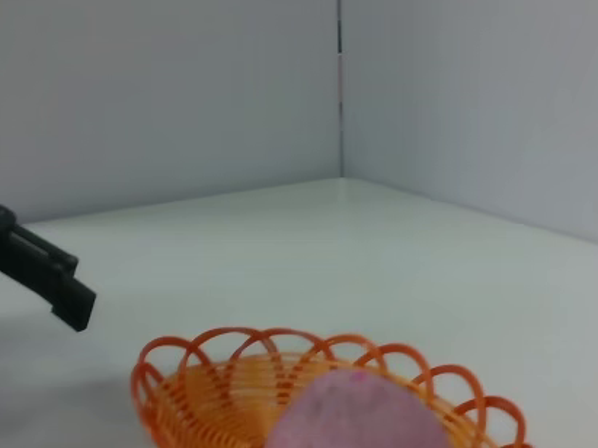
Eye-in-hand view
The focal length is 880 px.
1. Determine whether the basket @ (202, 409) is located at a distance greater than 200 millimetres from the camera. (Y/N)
Y
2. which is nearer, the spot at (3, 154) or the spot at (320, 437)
the spot at (320, 437)
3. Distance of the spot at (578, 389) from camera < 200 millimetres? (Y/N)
N
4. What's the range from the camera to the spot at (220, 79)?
894 millimetres
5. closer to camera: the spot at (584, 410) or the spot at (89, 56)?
the spot at (584, 410)
